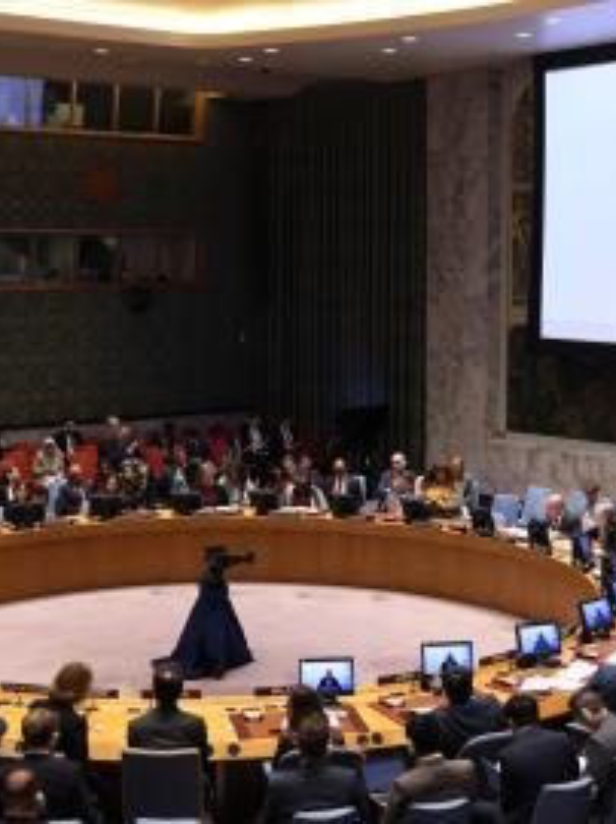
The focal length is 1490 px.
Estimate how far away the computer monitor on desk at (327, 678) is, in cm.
904.7
